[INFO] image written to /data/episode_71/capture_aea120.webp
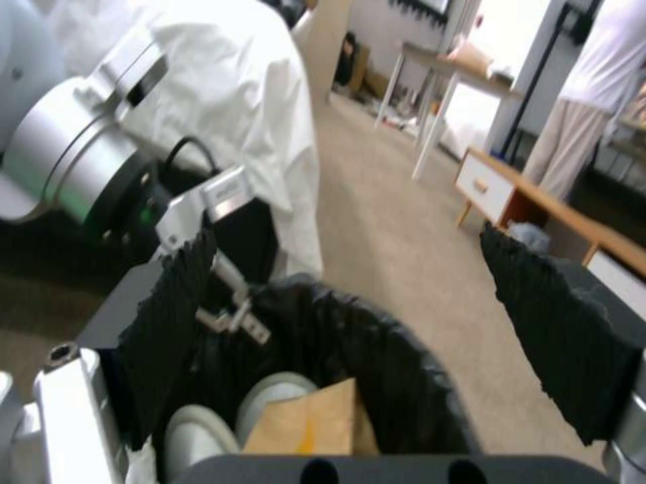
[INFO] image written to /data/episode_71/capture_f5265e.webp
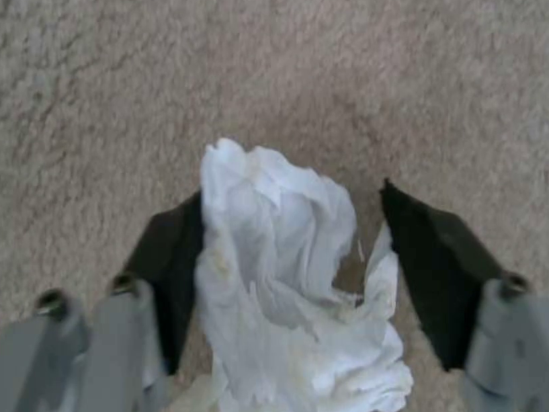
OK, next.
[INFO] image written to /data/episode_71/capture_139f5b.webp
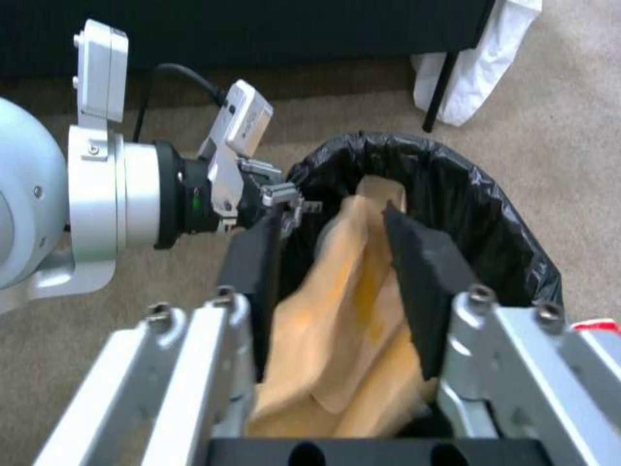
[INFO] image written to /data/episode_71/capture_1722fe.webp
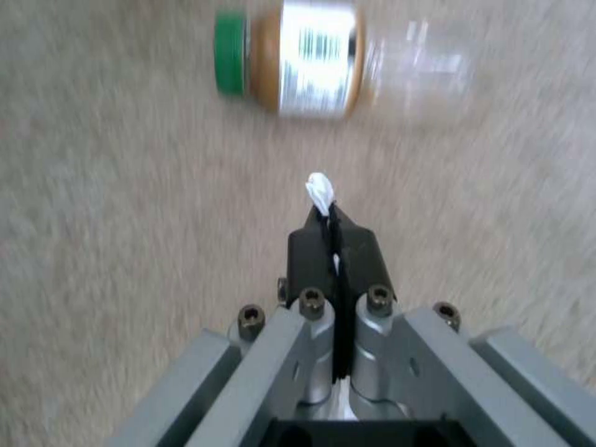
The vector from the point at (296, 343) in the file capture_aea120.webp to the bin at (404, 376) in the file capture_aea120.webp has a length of 10.3 cm.
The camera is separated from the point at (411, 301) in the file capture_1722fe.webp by 21.4 cm.
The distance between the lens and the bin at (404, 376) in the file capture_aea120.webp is 26.9 cm.
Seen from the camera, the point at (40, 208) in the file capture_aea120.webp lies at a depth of 24.0 cm.
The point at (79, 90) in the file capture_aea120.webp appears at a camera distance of 23.4 cm.
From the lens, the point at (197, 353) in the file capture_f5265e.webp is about 12.6 cm away.
